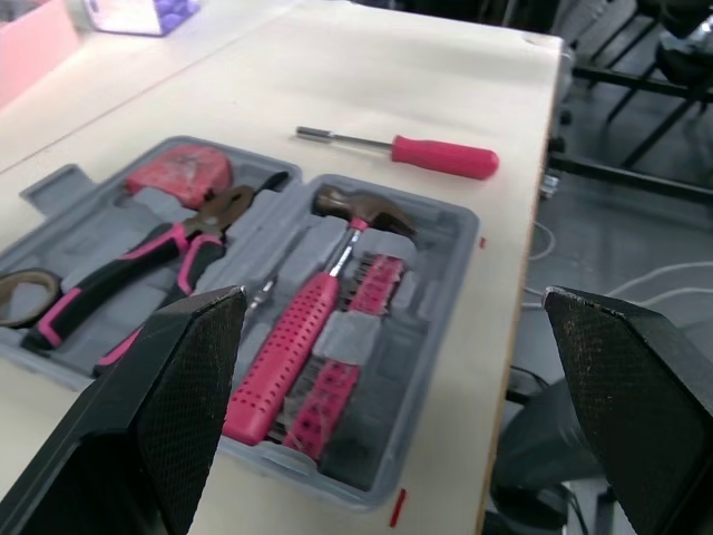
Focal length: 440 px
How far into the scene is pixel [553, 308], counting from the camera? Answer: Its depth is about 10.0 centimeters.
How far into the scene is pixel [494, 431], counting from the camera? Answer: Its depth is about 20.8 centimeters.
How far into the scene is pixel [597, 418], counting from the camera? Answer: Its depth is about 8.1 centimeters.
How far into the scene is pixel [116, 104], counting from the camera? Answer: Its depth is about 41.8 centimeters.
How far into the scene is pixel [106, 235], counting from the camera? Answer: Its depth is about 27.4 centimeters.
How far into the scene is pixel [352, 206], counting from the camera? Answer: Its depth is about 29.7 centimeters.
